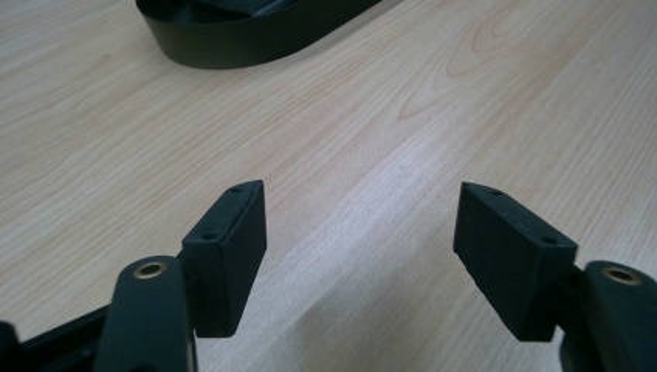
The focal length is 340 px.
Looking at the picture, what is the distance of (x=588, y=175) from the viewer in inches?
5.62

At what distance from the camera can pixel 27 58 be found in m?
0.270

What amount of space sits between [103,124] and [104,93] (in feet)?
0.116

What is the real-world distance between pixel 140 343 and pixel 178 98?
0.192m

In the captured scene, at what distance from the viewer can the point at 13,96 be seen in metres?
0.236

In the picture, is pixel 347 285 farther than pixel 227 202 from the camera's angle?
Yes

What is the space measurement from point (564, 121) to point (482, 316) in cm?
11.0

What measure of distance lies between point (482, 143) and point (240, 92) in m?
0.141

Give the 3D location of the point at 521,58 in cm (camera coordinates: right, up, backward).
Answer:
(11.3, 7.5, -19.7)

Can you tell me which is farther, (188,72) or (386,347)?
(188,72)

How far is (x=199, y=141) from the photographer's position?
18.4cm

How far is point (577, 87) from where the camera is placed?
17.6 cm

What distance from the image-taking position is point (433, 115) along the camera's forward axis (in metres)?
0.176

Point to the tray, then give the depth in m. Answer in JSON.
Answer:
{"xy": [231, 45], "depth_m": 0.211}

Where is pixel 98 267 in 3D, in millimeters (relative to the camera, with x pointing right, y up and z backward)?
(-99, -35, -143)

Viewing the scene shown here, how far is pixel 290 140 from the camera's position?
0.582 feet

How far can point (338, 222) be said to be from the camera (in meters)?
0.143

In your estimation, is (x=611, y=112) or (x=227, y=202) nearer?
(x=227, y=202)
